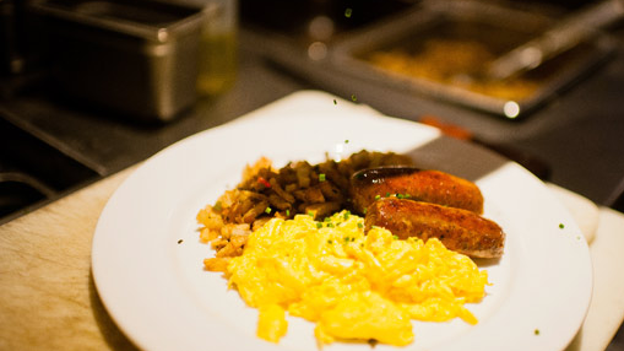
longer object the browned sausage at x=438, y=226 vs the scrambled egg ... The scrambled egg.
farther from lens, the scrambled egg or the stainless steel tray at x=121, y=46 ... The stainless steel tray.
